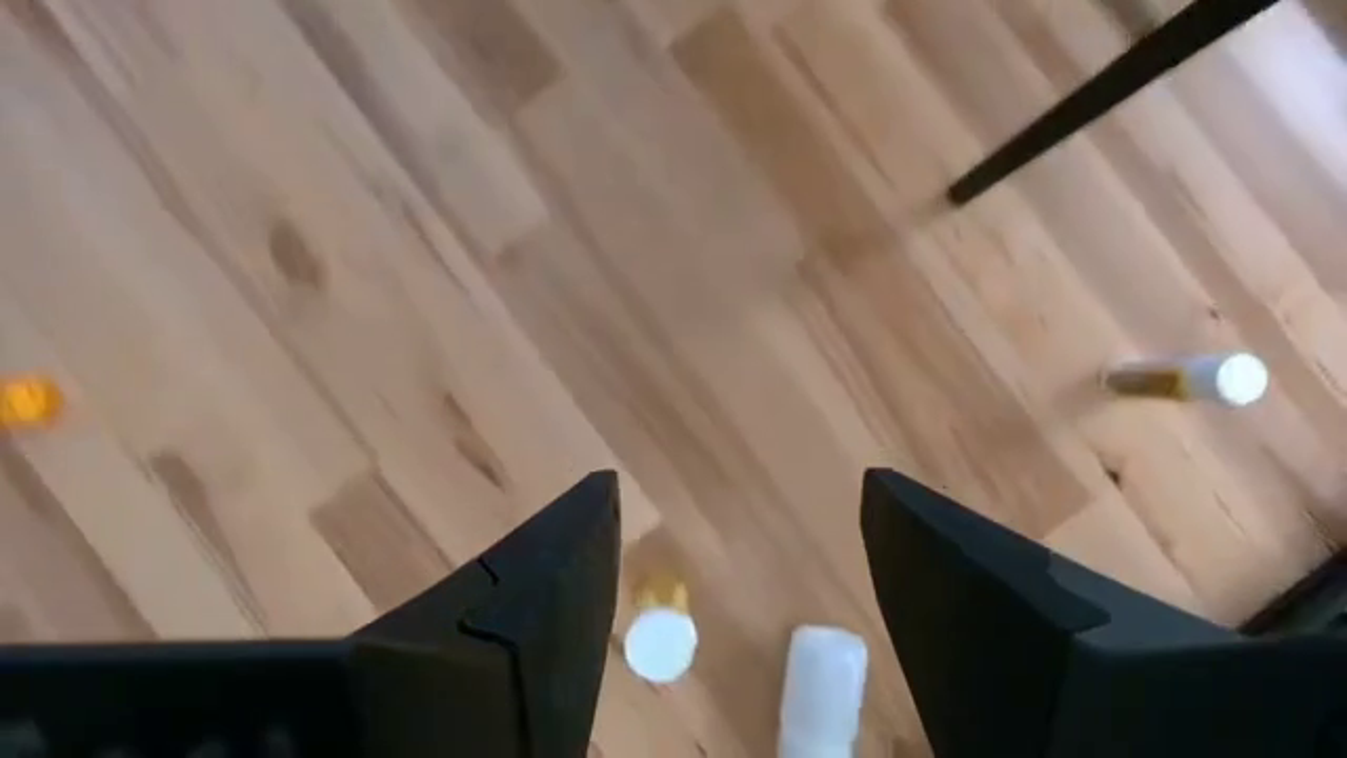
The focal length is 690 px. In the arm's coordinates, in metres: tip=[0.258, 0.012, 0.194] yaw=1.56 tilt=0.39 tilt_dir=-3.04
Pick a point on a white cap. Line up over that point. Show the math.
White cap: pixel (661, 634)
Going straight down, the gripper lands at: (730, 432)
Offset right in the picture ≈ -0.026 m
Offset up in the picture ≈ -0.071 m
Picture right, in the arm's axes = (cos(yaw), sin(yaw)) = (cos(1.56), sin(1.56)) = (0.011, 1.000)
Picture up, in the arm's axes = (-sin(yaw), cos(yaw)) = (-1.000, 0.011)
Move = offset right · picture right + offset up · picture up = -0.026 · (0.011, 1.000) + (-0.071) · (-1.000, 0.011) = (0.071, -0.027) m
New position = tip + move = (0.258, 0.012) + (0.071, -0.027) = (0.329, -0.015) m
Distance to move = √(0.071² + (-0.027)²) = 0.076 m
Lined up before moving (within 0.02 m)? 0.076 ≥ 0.02, so no
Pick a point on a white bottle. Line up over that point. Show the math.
White bottle: pixel (826, 662)
Going straight down, the gripper lands at: (730, 432)
Offset right in the picture ≈ 0.040 m
Offset up in the picture ≈ -0.098 m
Picture right, in the arm's axes = (cos(yaw), sin(yaw)) = (cos(1.56), sin(1.56)) = (0.011, 1.000)
Picture up, in the arm's axes = (-sin(yaw), cos(yaw)) = (-1.000, 0.011)
Move = offset right · picture right + offset up · picture up = 0.040 · (0.011, 1.000) + (-0.098) · (-1.000, 0.011) = (0.098, 0.039) m
New position = tip + move = (0.258, 0.012) + (0.098, 0.039) = (0.356, 0.051) m
Distance to move = √(0.098² + 0.039²) = 0.105 m
Lined up before moving (within 0.02 m)? 0.105 ≥ 0.02, so no
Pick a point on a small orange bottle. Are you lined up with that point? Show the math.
Small orange bottle: pixel (30, 392)
Going straight down, the gripper lands at: (730, 432)
Offset right in the picture ≈ -0.321 m
Offset up in the picture ≈ 0.017 m
Picture right, in the arm's axes = (cos(yaw), sin(yaw)) = (cos(1.56), sin(1.56)) = (0.011, 1.000)
Picture up, in the arm's axes = (-sin(yaw), cos(yaw)) = (-1.000, 0.011)
Move = offset right · picture right + offset up · picture up = -0.321 · (0.011, 1.000) + 0.017 · (-1.000, 0.011) = (-0.021, -0.321) m
New position = tip + move = (0.258, 0.012) + (-0.021, -0.321) = (0.237, -0.309) m
Distance to move = √((-0.021)² + (-0.321)²) = 0.322 m
Lined up (within 0.02 m)? 0.322 ≥ 0.02, so no
